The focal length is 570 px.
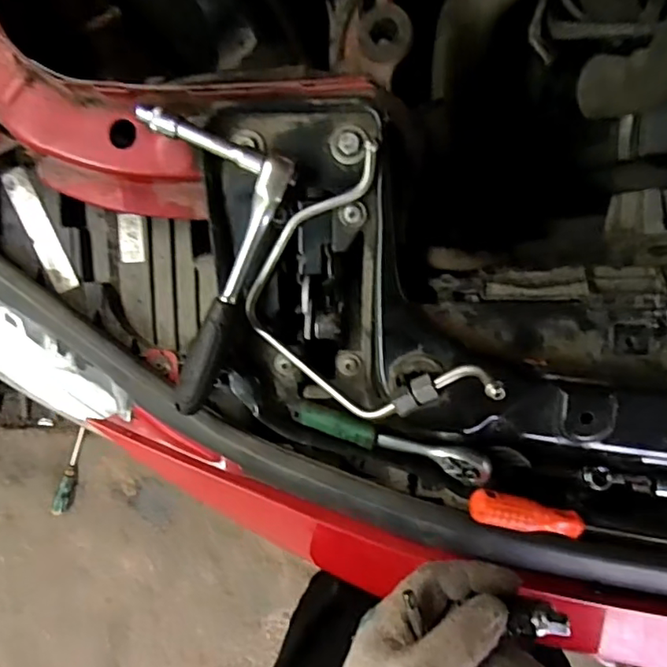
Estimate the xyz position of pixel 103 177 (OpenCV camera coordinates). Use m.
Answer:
(-0.178, -0.118, 0.430)

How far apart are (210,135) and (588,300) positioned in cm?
28.7

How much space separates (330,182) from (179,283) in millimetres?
157

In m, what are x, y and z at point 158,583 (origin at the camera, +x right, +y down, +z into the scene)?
(-0.399, 0.572, 1.218)

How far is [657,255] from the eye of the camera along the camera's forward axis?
47.0 cm

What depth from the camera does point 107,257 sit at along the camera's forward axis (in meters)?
0.473

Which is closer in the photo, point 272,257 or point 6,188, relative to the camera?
point 272,257

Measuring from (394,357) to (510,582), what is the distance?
162 millimetres

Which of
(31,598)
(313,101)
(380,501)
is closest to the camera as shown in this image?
(313,101)

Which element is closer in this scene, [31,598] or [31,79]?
[31,79]

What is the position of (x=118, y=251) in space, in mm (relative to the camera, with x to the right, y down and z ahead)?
(-185, -69, 474)

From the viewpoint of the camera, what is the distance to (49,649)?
1.242 m

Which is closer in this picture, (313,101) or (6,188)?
(313,101)

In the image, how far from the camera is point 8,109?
40.5 centimetres

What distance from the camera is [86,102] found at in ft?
1.314

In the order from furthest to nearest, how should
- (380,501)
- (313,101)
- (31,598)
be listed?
(31,598)
(380,501)
(313,101)

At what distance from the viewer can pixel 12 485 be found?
49.40 inches

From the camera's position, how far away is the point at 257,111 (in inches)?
15.54

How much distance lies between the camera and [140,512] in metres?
1.195

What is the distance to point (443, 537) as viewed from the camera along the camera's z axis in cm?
42.7

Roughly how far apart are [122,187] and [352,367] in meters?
0.226

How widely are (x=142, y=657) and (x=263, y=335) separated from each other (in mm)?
1188

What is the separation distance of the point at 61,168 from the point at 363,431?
0.308m
